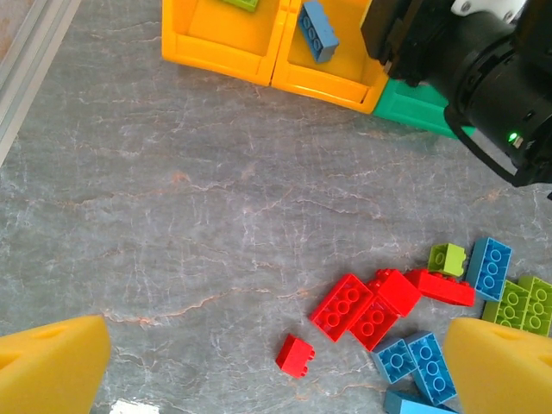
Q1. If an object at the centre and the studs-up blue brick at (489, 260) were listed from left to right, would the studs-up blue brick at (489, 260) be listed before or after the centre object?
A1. after

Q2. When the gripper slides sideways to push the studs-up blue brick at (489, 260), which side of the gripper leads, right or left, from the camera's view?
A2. right

